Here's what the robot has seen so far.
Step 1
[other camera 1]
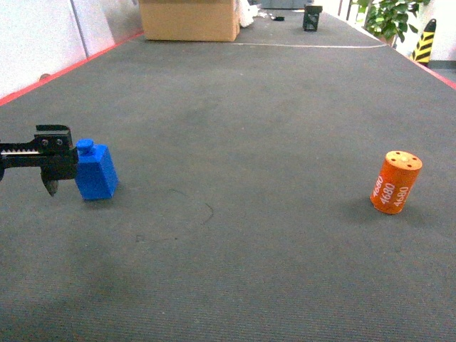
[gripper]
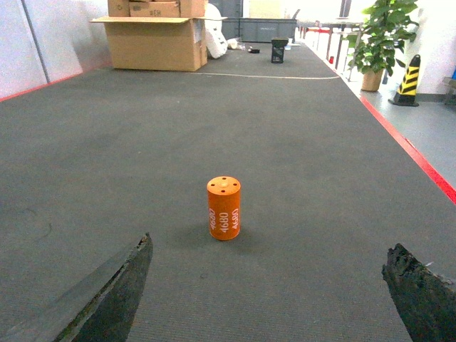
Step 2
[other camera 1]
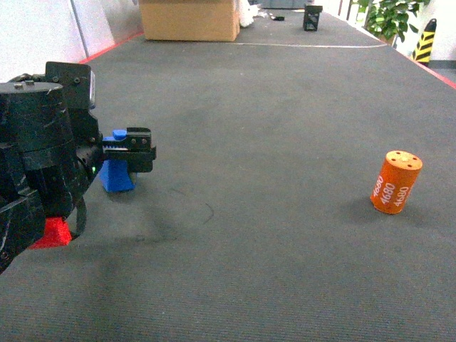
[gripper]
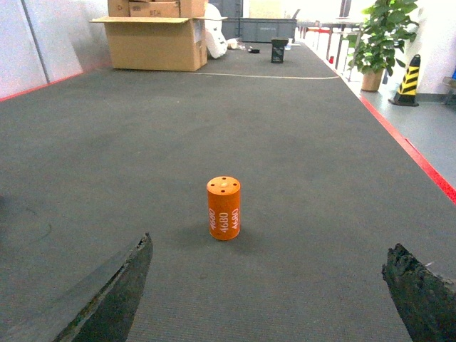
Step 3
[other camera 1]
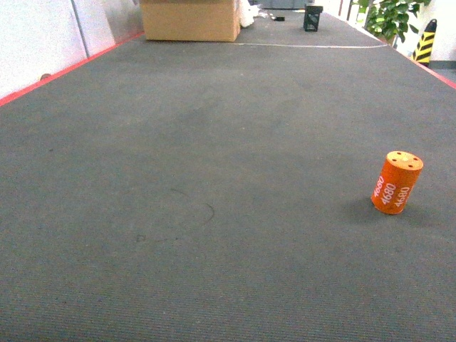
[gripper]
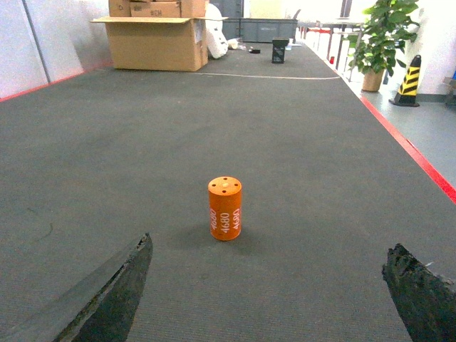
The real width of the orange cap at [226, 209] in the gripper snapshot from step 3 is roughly 1.7 inches.
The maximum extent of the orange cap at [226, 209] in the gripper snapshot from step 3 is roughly 3.6 inches.
